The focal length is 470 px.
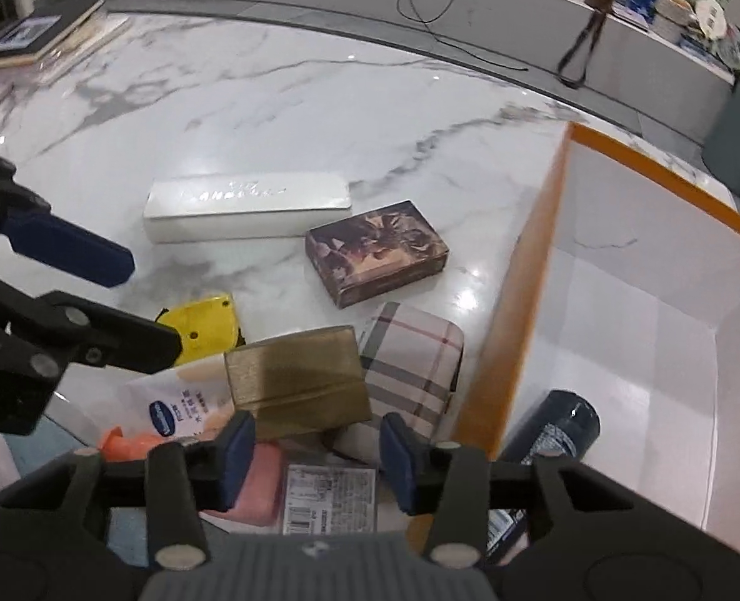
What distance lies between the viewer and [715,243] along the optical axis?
0.288 m

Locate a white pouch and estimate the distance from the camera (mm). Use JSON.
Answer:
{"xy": [182, 397], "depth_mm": 238}

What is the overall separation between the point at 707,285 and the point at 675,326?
4.6cm

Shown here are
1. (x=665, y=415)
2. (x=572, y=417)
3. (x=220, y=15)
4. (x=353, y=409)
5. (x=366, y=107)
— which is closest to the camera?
(x=353, y=409)

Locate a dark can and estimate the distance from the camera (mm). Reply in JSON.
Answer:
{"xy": [557, 422], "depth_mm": 248}

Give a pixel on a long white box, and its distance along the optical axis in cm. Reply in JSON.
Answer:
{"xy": [245, 202], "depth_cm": 32.7}

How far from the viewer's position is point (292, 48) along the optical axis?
547 mm

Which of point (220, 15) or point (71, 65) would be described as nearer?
point (71, 65)

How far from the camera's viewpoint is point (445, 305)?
330mm

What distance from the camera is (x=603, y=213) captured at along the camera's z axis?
0.323m

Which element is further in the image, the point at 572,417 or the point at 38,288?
the point at 38,288

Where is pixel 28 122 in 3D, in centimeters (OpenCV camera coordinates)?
(-41.1, -22.6, 43.0)

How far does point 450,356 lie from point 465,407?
33 millimetres

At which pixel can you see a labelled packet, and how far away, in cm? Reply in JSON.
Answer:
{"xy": [326, 496], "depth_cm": 20.0}

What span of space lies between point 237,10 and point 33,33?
4.601 feet

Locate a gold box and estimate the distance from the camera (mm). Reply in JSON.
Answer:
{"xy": [295, 383], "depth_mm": 192}

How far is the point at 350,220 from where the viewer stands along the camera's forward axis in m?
0.334

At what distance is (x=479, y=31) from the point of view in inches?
58.58

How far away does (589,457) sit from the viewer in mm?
270

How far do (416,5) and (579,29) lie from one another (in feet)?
1.978

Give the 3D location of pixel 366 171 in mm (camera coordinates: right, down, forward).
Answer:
(-2, -114, 405)

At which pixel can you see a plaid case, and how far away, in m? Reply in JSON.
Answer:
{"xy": [414, 365], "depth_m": 0.274}

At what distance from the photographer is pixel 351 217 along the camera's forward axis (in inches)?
13.26
